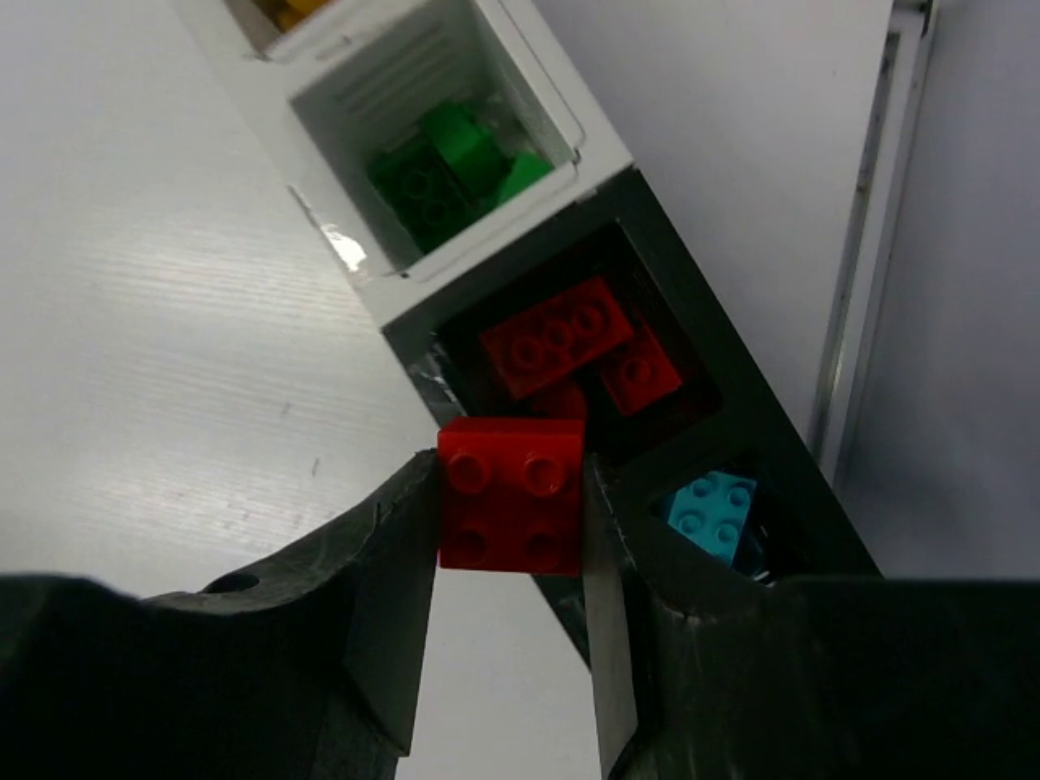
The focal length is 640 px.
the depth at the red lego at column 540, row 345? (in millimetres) 273
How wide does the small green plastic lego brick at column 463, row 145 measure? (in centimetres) 2.4
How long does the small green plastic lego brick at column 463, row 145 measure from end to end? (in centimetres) 4.4
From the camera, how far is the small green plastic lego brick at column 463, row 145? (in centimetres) 28.5
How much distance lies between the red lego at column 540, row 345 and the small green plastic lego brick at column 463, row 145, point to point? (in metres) 0.097
